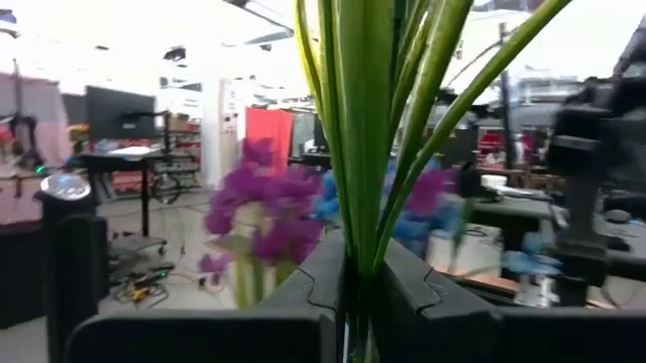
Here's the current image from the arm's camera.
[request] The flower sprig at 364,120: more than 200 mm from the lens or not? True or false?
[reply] False.
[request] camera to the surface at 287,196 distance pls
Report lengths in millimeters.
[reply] 197 mm.
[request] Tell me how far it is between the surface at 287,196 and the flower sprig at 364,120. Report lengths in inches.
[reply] 5 in.
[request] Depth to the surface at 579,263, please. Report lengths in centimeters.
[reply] 56 cm.
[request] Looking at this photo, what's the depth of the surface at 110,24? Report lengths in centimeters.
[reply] 431 cm.
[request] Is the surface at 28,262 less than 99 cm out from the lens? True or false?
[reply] False.
